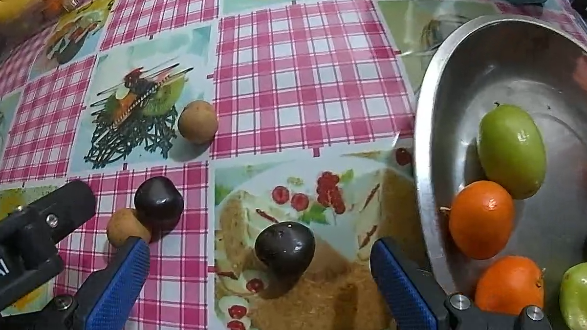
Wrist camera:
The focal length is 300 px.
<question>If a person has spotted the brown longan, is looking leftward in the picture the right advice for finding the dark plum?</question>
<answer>No</answer>
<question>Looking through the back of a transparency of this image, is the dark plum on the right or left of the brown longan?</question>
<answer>Left</answer>
